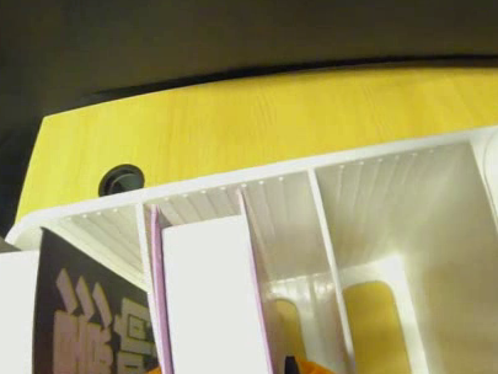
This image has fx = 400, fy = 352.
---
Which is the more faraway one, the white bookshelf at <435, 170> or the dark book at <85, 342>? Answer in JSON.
{"value": "white bookshelf"}

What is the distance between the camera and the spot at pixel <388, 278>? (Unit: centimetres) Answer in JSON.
{"value_cm": 29.7}

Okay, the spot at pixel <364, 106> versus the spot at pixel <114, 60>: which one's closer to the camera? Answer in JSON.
{"value": "spot at pixel <114, 60>"}

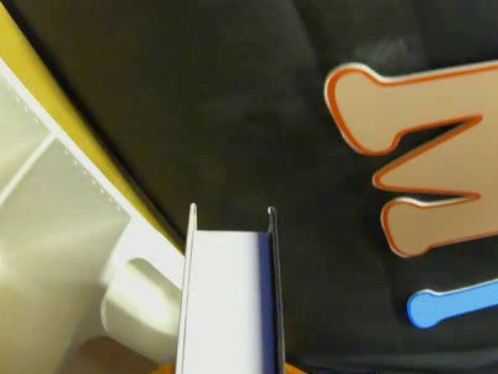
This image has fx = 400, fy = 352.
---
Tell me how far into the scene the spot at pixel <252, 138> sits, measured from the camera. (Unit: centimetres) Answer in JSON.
{"value_cm": 39.6}

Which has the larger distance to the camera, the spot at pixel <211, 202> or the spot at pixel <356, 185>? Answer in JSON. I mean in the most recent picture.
{"value": "spot at pixel <211, 202>"}

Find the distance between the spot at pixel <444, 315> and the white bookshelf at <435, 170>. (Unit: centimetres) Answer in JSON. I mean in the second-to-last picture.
{"value_cm": 11.8}

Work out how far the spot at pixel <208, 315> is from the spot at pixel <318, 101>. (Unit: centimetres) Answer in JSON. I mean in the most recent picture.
{"value_cm": 26.6}

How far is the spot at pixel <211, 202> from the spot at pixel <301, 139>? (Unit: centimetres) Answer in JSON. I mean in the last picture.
{"value_cm": 15.7}

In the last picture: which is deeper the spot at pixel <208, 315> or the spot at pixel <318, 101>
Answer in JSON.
{"value": "spot at pixel <318, 101>"}

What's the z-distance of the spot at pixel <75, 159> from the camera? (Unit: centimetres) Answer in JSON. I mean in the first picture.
{"value_cm": 40.9}

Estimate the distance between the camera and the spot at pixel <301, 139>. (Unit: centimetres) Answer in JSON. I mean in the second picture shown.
{"value_cm": 38.4}

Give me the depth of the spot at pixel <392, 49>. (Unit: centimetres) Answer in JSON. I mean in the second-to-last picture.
{"value_cm": 35.0}

